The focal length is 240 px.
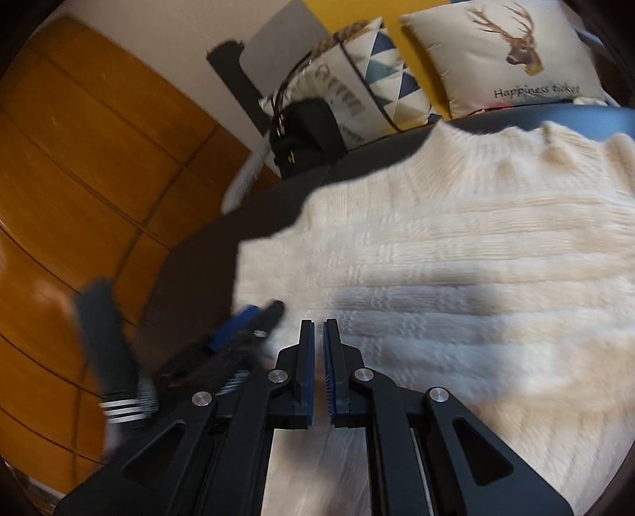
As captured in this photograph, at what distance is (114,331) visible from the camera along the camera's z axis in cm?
9.1

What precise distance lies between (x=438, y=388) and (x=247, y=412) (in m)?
0.062

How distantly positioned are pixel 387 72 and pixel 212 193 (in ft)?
3.305

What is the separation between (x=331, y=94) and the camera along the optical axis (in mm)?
547

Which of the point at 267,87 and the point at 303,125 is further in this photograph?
the point at 267,87

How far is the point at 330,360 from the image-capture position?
0.094 m

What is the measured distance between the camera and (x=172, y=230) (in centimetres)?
98.0

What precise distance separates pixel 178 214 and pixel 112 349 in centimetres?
109.6

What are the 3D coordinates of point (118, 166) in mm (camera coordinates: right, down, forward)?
(-870, -445, 772)

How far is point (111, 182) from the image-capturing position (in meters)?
0.754

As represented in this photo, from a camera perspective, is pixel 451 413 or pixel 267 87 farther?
pixel 267 87

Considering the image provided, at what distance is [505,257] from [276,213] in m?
0.300

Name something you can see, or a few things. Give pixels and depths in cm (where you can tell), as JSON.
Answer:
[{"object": "dark sofa seat", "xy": [206, 254], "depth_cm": 49.4}, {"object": "black bag", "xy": [306, 135], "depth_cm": 57.1}, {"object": "deer cushion", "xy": [508, 56]}, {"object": "cream knitted sweater", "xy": [457, 258]}]

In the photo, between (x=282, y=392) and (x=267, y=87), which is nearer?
(x=282, y=392)

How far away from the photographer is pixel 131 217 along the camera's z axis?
32.84 inches

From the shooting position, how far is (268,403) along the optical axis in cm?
6.7

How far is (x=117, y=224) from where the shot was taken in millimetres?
783

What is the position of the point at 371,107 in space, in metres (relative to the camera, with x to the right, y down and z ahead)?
(0.150, -0.407, 0.526)
